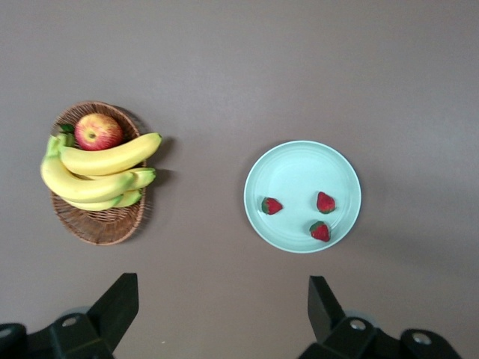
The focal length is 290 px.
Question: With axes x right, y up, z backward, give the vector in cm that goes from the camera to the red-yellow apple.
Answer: [-24.8, 8.9, -49.6]

